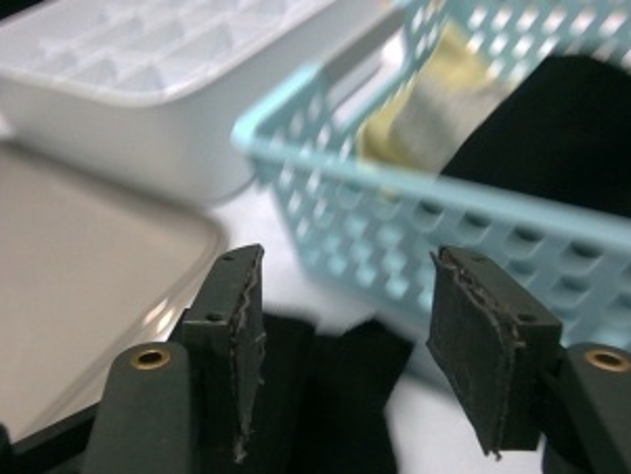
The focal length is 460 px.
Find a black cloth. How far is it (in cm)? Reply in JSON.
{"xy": [585, 141], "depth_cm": 16.4}
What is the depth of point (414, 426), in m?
0.168
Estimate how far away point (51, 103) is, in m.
0.301
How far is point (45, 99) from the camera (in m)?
0.302
